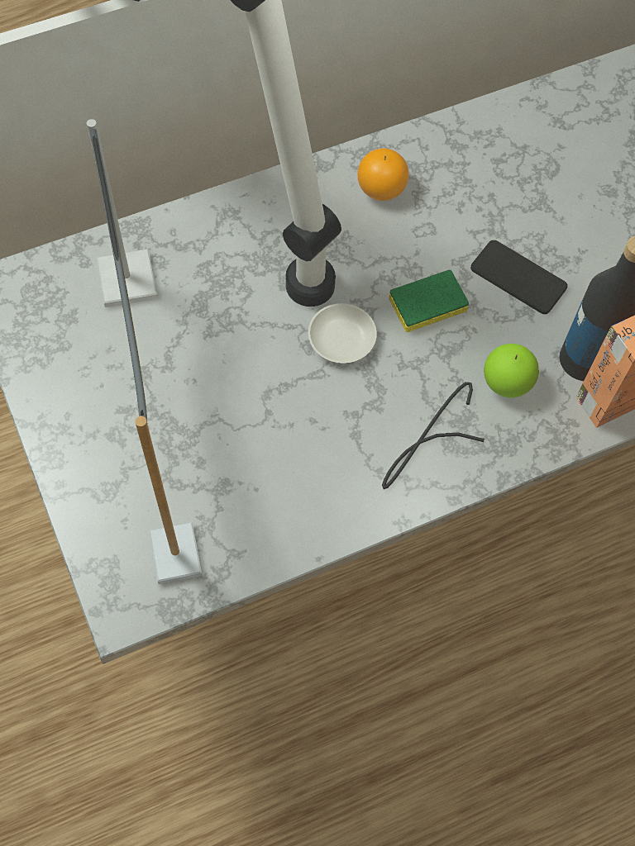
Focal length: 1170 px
* **the sponge at 428,301 depth value:** 5.8 ft
* **distance from camera to the bowl at 342,333:** 5.8 ft
* **the phone at 519,277 camera depth:** 5.9 ft
* **depth reading for the surface at 491,605:** 8.1 ft
* **nearest pick (the surface at 254,749, the surface at 341,303):** The surface at 341,303
* **the surface at 491,770 depth from viewpoint:** 7.7 ft
* **estimated depth of the surface at 575,369:** 5.6 ft
